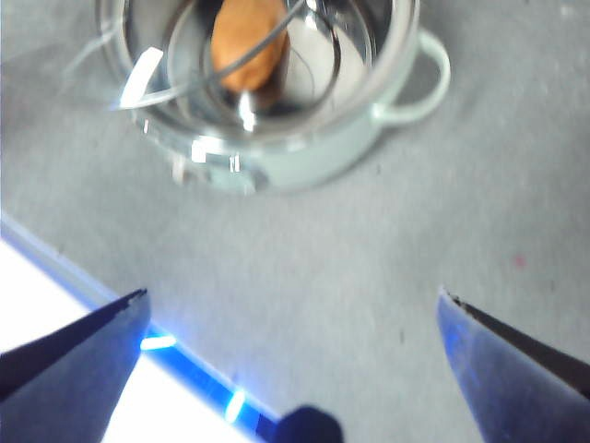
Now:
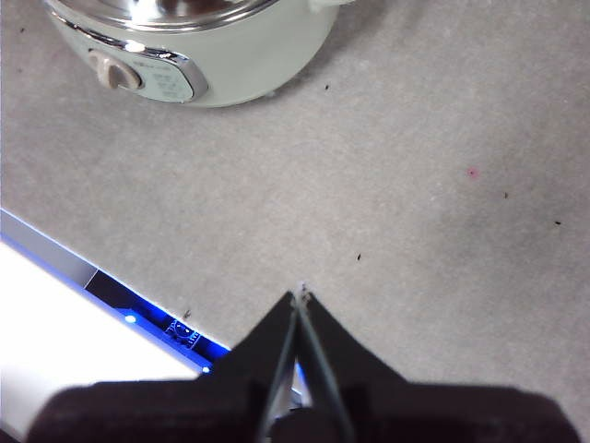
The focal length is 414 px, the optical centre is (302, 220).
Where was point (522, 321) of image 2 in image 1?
hidden
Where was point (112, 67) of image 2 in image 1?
[186, 170]
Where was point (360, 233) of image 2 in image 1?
[404, 316]
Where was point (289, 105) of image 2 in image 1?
[341, 186]
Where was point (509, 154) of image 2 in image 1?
[557, 246]
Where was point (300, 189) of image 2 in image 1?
[347, 268]
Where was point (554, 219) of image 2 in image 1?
out of view
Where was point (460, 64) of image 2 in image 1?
[512, 152]
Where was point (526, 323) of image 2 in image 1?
hidden
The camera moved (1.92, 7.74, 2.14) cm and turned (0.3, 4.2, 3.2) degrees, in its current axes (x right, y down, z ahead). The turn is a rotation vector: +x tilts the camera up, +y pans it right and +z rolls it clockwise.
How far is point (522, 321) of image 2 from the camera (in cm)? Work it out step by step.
In image 1: hidden, so can't triangulate
Estimated depth ≈ 37.8 cm
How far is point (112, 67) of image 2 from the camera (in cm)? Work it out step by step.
In image 1: (186, 170)
Lens distortion: small
With the camera's turn undone = (186, 170) rotated by (-0.3, -4.2, -3.2) degrees = (150, 179)
Disparity in y = 179 - 67 = 112 px
Pixels from centre = 179 - 220 = -41 px
Depth = (focal length · move down - pixels from centre · move ahead) / disparity = (414 · 7.74 - (-41) · 2.14) / 112 = (3204.36 - (-87.74)) / 112 = 3292.1 / 112 = 29.4 cm
